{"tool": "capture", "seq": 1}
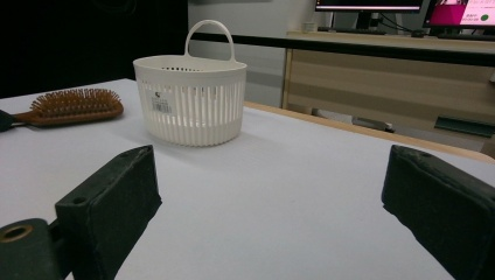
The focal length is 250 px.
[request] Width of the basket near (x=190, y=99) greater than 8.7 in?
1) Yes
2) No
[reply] 2
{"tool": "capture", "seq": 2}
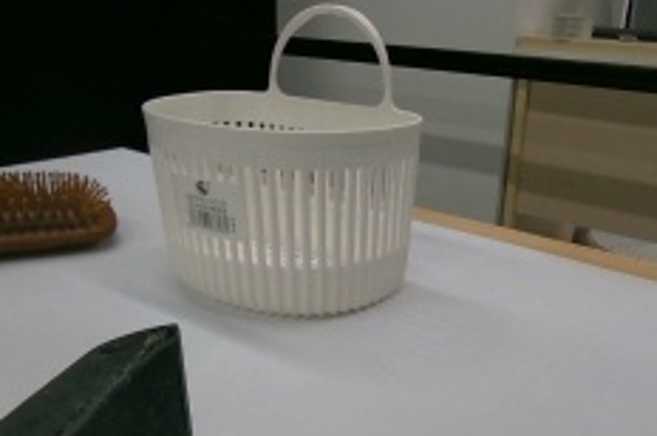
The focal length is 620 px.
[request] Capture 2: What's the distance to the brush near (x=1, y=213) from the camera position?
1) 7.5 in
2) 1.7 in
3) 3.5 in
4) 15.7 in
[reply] 4
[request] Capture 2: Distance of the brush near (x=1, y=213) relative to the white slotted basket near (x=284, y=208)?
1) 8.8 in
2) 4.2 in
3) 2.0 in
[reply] 1
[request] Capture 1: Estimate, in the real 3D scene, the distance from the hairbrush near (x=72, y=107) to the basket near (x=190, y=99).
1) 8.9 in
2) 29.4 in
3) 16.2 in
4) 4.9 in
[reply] 1
